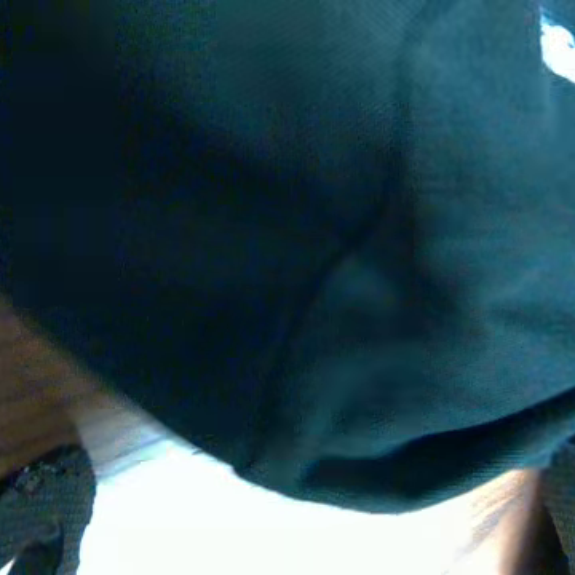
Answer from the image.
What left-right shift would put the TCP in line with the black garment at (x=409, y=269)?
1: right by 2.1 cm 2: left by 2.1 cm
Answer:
1
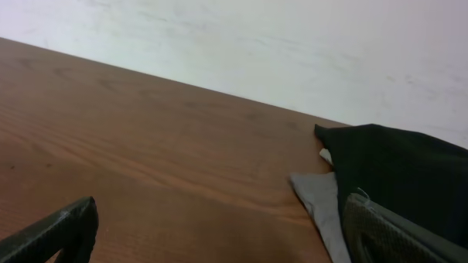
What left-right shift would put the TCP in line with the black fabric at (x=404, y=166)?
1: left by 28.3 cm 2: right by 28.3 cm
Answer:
2
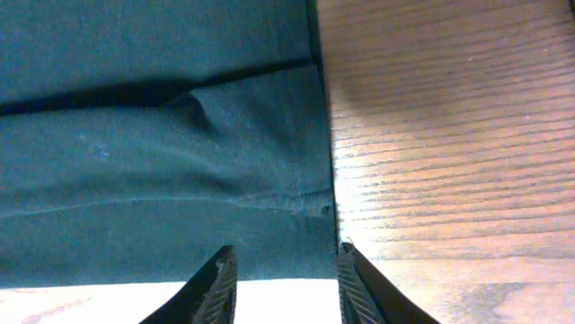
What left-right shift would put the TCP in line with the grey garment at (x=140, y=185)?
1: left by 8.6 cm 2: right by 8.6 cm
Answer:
1
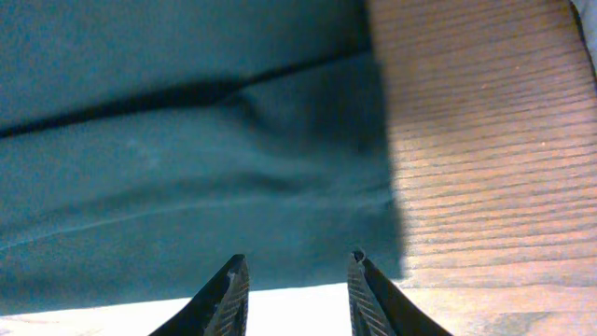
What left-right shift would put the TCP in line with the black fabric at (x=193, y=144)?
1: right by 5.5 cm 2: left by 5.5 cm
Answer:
2
